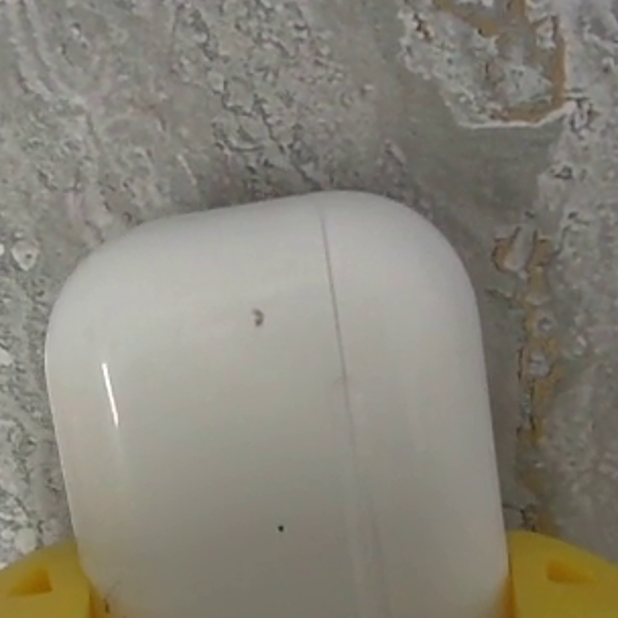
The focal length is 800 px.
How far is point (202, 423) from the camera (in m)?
0.074
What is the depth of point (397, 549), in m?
0.074
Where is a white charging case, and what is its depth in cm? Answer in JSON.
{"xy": [269, 385], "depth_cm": 7.3}
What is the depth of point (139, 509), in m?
0.075
